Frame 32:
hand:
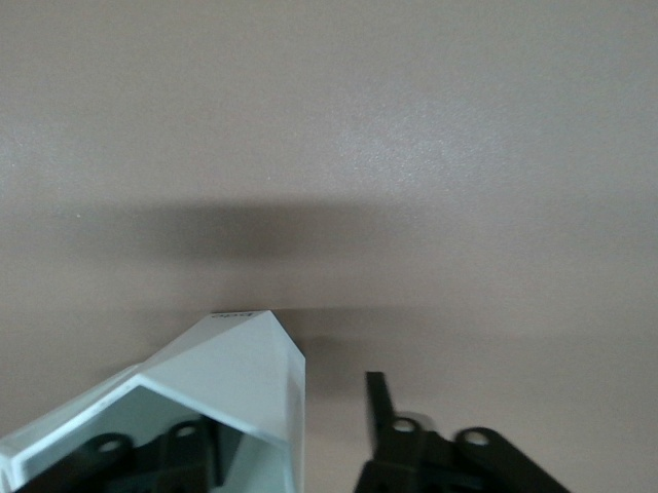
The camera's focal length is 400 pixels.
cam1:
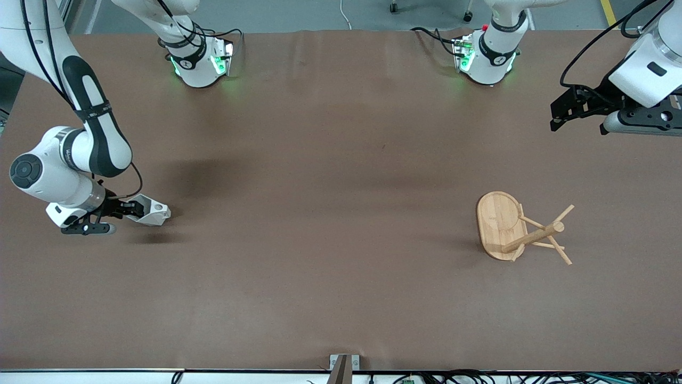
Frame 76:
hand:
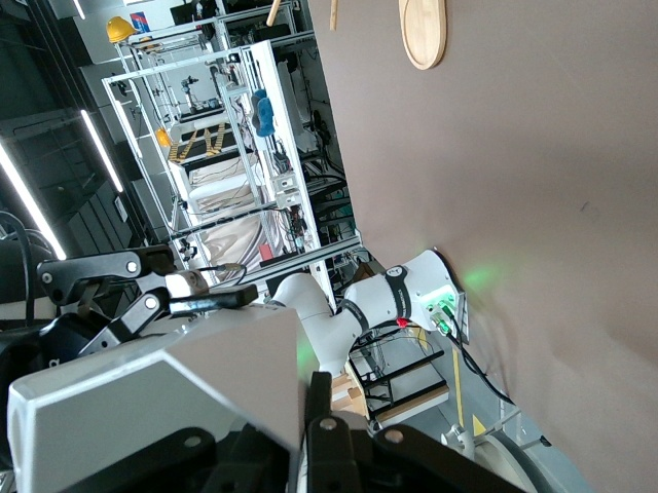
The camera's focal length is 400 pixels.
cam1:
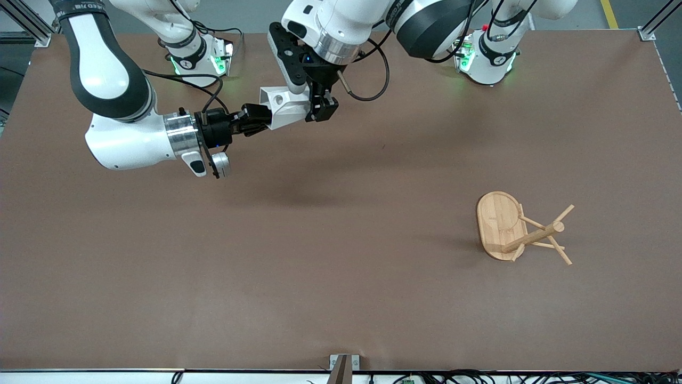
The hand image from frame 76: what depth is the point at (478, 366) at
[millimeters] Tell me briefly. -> 983 mm or so.
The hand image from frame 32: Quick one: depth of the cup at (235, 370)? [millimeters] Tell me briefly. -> About 135 mm from the camera.
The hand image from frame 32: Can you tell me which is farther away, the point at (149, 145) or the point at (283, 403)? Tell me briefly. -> Probably the point at (149, 145).
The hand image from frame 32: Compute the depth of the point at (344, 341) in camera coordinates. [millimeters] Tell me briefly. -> Looks like 200 mm.
